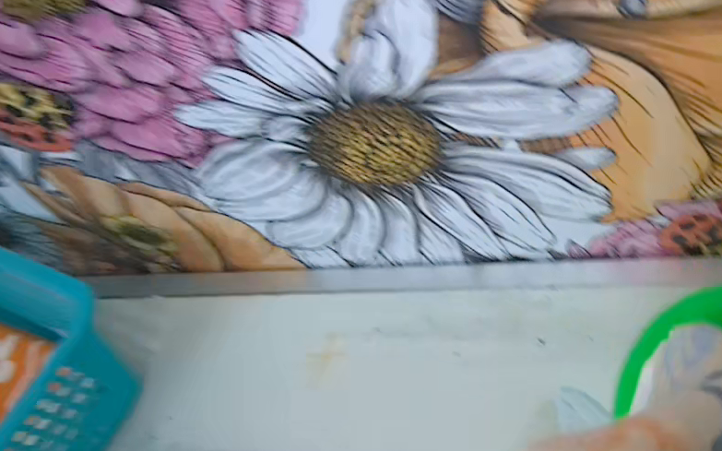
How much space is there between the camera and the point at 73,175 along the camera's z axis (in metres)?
0.58

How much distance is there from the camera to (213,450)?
52.5 centimetres

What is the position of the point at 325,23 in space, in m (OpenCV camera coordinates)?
(-0.017, -0.105, 0.357)

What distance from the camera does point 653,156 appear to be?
358 mm

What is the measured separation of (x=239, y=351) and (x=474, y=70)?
319 millimetres

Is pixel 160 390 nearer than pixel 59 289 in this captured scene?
No

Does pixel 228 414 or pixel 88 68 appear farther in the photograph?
pixel 228 414

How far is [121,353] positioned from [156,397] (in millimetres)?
67

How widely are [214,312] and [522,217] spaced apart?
289 millimetres

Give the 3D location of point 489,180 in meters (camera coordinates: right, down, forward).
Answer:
(0.091, -0.029, 0.427)

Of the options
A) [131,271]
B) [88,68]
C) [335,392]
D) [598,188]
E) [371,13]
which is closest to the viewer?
[371,13]

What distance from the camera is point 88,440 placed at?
555 millimetres

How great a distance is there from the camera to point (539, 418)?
0.41 m

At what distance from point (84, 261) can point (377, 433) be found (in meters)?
0.39

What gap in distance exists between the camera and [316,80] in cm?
39.9

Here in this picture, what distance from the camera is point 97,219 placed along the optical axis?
631 mm

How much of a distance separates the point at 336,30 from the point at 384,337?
0.23m

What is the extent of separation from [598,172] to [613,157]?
0.02 metres

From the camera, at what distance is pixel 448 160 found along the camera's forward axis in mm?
423

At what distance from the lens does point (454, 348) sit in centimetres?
46.8

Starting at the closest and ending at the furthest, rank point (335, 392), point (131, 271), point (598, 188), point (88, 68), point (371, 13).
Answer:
point (371, 13), point (598, 188), point (88, 68), point (335, 392), point (131, 271)

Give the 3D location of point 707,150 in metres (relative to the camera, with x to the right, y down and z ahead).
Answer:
(0.211, -0.041, 0.339)

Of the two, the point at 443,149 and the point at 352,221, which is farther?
the point at 352,221
